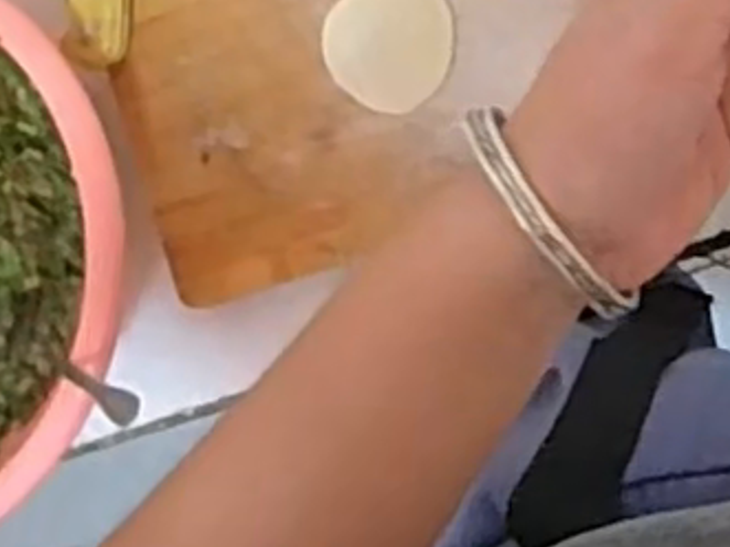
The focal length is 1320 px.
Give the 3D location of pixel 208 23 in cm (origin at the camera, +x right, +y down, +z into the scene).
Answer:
(-7.7, -12.7, 68.0)

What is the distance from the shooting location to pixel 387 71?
0.654 metres

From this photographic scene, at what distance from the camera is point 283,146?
2.222 feet

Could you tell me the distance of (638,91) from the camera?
0.281 metres

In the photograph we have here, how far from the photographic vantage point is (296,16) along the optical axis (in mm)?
669

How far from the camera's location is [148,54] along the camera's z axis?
690 mm

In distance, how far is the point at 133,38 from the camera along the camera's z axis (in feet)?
2.263

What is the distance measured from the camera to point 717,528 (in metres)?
0.397

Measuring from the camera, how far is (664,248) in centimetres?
32.8

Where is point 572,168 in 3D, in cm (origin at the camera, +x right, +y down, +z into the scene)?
(4.7, -2.4, 29.6)

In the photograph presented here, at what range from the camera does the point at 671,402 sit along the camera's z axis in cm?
47.5

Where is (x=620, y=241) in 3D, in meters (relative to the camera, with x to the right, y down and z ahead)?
(0.061, -0.007, 0.314)
